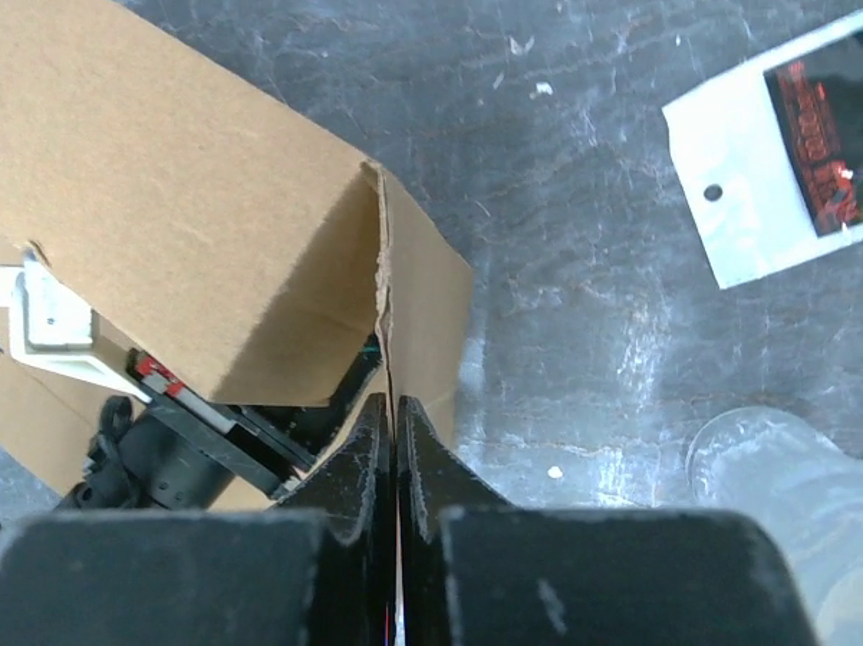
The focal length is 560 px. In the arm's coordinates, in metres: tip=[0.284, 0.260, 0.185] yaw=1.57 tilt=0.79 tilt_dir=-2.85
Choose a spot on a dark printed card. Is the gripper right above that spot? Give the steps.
Dark printed card: pixel (816, 89)
Spot straight below the gripper: (480, 334)
Error right in the image ≈ 0.150 m
Error up in the image ≈ 0.114 m
Image right, in the arm's axes = (cos(yaw), sin(yaw)) = (cos(1.57), sin(1.57)) = (0.001, 1.000)
Image up, in the arm's axes = (-sin(yaw), cos(yaw)) = (-1.000, 0.001)
Move = error right × image right + error up × image up = 0.150 × (0.001, 1.000) + 0.114 × (-1.000, 0.001) = (-0.114, 0.150) m
Target = tip + move = (0.284, 0.260) + (-0.114, 0.150) = (0.170, 0.410) m
Distance to move = √((-0.114)² + 0.150²) = 0.188 m
Lined up (within 0.02 m)? 0.188 ≥ 0.02, so no
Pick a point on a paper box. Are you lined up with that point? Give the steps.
Paper box: pixel (241, 246)
Spot straight below the gripper: (480, 334)
Error right in the image ≈ -0.023 m
Error up in the image ≈ 0.042 m
Image right, in the arm's axes = (cos(yaw), sin(yaw)) = (cos(1.57), sin(1.57)) = (0.001, 1.000)
Image up, in the arm's axes = (-sin(yaw), cos(yaw)) = (-1.000, 0.001)
Move = error right × image right + error up × image up = -0.023 × (0.001, 1.000) + 0.042 × (-1.000, 0.001) = (-0.042, -0.023) m
Target = tip + move = (0.284, 0.260) + (-0.042, -0.023) = (0.242, 0.237) m
Distance to move = √((-0.042)² + (-0.023)²) = 0.048 m
Lined up (within 0.02 m)? 0.048 ≥ 0.02, so no
